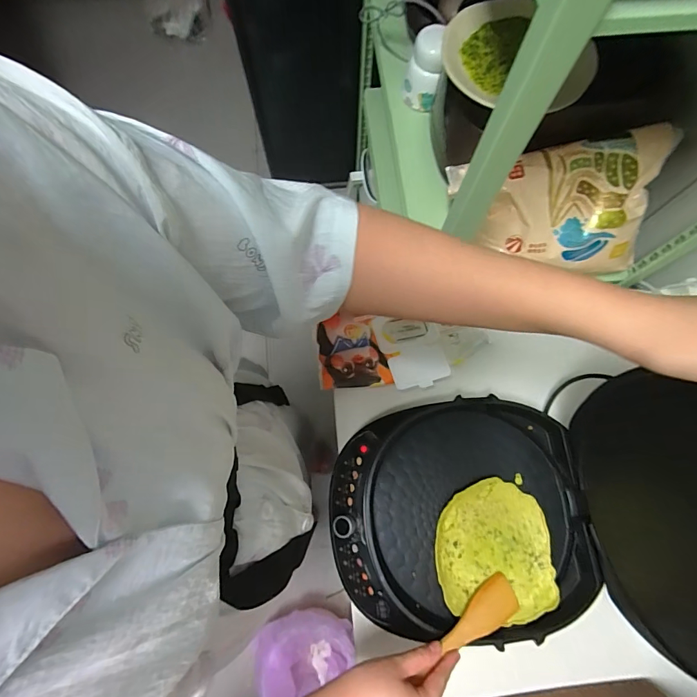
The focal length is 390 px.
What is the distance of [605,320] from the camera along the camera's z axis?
0.248 m

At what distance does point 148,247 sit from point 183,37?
1936 millimetres

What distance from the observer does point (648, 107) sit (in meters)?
0.543

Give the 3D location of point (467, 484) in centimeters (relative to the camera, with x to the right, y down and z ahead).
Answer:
(16.1, 18.4, 53.0)

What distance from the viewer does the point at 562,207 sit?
565 mm

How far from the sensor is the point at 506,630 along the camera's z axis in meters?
0.482

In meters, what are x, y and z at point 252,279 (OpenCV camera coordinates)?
(-0.069, -0.050, 0.283)

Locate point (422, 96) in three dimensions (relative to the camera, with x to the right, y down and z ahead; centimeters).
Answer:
(14.0, -47.5, 73.5)

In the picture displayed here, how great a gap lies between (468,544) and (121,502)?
452mm

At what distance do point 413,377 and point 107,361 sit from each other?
0.457 m

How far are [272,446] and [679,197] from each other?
73.3cm

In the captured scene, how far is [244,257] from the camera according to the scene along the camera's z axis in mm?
263

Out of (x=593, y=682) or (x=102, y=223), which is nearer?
(x=102, y=223)

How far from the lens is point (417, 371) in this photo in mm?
591

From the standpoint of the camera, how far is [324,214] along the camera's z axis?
0.295 m

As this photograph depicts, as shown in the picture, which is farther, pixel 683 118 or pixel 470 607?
pixel 683 118

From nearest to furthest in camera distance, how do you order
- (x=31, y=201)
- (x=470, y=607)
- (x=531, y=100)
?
(x=31, y=201)
(x=531, y=100)
(x=470, y=607)

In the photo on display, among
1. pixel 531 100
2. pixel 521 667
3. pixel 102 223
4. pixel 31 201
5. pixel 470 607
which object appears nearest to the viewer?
pixel 31 201

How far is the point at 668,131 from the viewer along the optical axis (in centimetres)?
54.0

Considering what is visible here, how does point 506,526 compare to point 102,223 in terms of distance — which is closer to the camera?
point 102,223

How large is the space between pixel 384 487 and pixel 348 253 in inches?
14.49

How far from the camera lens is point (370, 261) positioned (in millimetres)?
305

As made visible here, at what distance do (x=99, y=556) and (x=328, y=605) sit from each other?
1254mm
